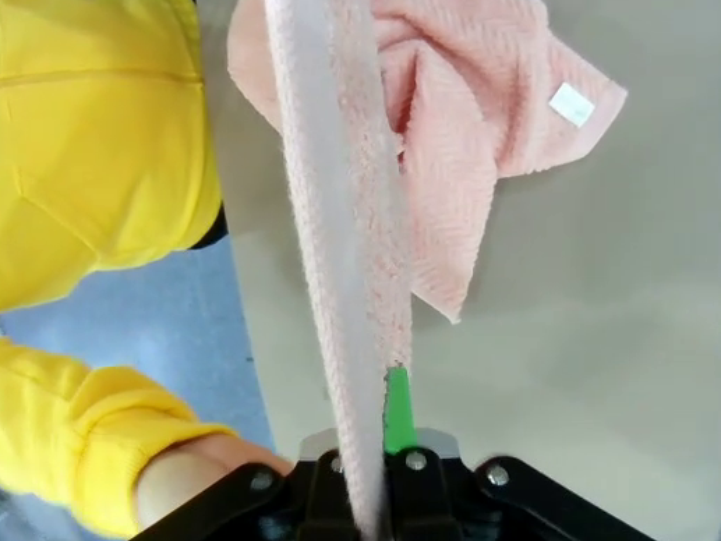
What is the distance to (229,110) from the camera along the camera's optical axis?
560 mm

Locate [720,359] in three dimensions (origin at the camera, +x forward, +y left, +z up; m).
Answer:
(0.425, -0.371, -0.094)

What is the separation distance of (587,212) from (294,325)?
35.4 cm

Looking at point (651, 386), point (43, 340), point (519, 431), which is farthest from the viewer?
point (43, 340)

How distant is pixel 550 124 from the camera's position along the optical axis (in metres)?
0.424

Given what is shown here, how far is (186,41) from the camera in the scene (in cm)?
55.2

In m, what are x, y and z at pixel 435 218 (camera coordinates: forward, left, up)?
(0.445, -0.067, 0.046)

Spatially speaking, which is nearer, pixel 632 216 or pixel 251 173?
pixel 632 216

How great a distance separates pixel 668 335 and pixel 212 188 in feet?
1.845

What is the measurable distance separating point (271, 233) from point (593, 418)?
419mm

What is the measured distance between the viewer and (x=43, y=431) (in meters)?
0.293

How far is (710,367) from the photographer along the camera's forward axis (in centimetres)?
43.1

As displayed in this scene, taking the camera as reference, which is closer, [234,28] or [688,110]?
[688,110]

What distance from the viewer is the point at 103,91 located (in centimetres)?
43.8

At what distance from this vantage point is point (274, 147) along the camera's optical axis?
21.71 inches

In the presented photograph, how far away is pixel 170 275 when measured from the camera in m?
1.797

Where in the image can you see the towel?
(343, 257)

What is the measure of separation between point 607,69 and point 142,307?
74.09 inches
